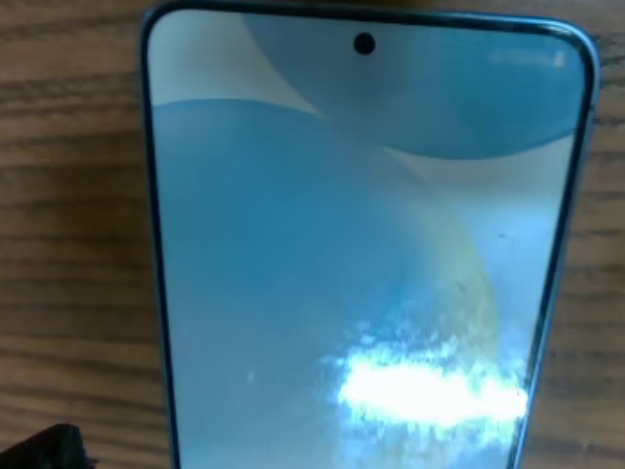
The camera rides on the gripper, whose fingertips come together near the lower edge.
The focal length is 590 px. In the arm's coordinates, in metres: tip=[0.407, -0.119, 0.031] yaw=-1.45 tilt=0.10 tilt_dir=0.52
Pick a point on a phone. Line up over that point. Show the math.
Phone: at (367, 133)
Where the gripper would land: (372, 363)
Error right in the image: about -0.001 m
Error up in the image: about 0.048 m
Image right, in the arm's axes = (cos(yaw), sin(yaw)) = (cos(-1.45), sin(-1.45)) = (0.121, -0.993)
Image up, in the arm's axes = (-sin(yaw), cos(yaw)) = (0.993, 0.121)
Move = error right * image right + error up * image up = -0.001 * (0.121, -0.993) + 0.048 * (0.993, 0.121) = (0.048, 0.007) m
Goal = tip + move = (0.407, -0.119) + (0.048, 0.007) = (0.455, -0.112) m
Length of the move = sqrt(0.048^2 + 0.007^2) = 0.049 m
Lined up to begin with (within 0.02 m)? 0.049 >= 0.02, so no
